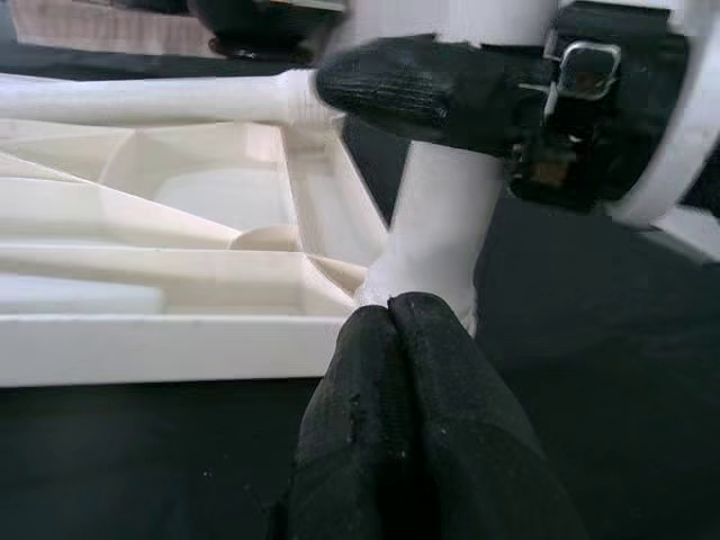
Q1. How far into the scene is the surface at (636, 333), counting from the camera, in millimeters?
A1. 270 millimeters.

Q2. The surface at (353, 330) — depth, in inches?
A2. 3.2 inches.

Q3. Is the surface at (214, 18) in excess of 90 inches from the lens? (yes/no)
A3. No.

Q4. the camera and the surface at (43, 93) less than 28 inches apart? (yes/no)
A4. Yes.

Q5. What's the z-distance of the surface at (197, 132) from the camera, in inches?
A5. 14.0 inches.

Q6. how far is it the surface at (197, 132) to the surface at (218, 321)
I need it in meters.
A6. 0.230 meters.

